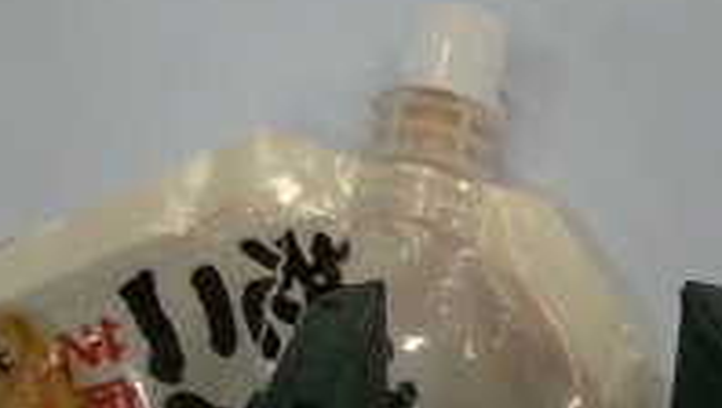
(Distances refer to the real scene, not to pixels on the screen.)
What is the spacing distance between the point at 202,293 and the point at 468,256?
0.041 meters

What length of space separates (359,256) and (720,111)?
0.069 meters

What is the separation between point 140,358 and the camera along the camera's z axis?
0.116m

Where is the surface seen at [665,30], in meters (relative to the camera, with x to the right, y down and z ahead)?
(0.056, -0.032, 0.145)

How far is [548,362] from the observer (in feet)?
0.367

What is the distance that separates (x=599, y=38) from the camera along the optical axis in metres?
0.146

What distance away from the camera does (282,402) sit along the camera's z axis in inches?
2.82

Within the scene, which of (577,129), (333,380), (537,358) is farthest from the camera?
(577,129)

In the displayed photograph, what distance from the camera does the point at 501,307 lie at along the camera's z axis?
4.60 inches

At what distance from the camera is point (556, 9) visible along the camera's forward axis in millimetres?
150

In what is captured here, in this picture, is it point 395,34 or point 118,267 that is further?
point 395,34

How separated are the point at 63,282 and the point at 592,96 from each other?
94mm

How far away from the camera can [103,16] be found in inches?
6.53

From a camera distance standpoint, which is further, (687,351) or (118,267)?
(118,267)

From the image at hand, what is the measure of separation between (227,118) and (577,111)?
0.207 ft

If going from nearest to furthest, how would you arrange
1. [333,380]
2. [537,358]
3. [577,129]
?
[333,380] < [537,358] < [577,129]

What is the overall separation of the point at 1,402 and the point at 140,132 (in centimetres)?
5.6

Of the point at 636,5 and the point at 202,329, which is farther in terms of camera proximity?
the point at 636,5

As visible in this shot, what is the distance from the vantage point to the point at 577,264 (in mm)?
120

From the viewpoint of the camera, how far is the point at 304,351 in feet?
0.268

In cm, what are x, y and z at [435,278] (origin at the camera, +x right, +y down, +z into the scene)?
(1.2, 1.2, 12.1)

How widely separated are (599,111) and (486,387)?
5.7 centimetres

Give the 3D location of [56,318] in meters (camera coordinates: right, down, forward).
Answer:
(-0.045, 0.017, 0.123)
